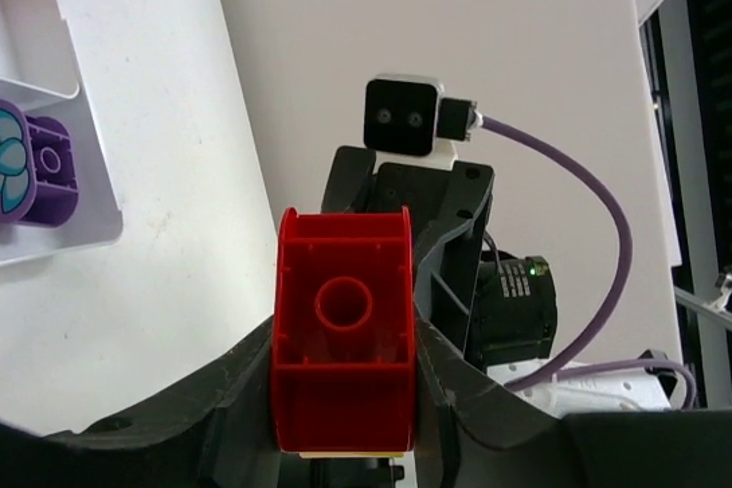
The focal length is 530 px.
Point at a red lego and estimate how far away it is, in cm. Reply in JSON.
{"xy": [343, 373], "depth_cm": 11.5}
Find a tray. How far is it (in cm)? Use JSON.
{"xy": [8, 46], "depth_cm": 30.9}
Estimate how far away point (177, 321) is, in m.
0.45
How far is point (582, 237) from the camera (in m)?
0.75
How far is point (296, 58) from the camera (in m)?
0.74
